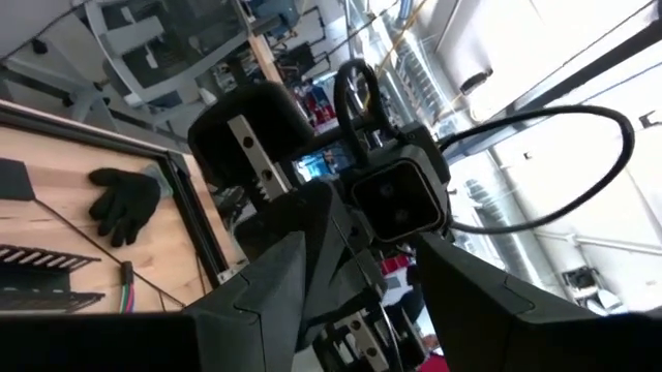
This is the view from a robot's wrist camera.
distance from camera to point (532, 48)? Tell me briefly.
It's about 8.7 feet away.

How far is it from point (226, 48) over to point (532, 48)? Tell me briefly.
It's about 8.0 feet.

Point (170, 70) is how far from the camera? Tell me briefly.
It's 5.0 feet away.

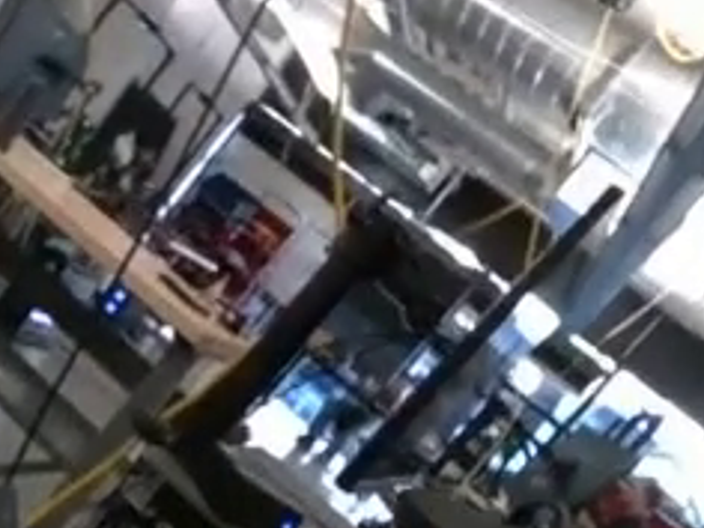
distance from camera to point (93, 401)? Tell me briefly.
It's about 10.3 feet away.

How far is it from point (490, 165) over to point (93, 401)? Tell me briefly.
It's about 8.2 feet.

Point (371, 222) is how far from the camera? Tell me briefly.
It's 4.0 feet away.

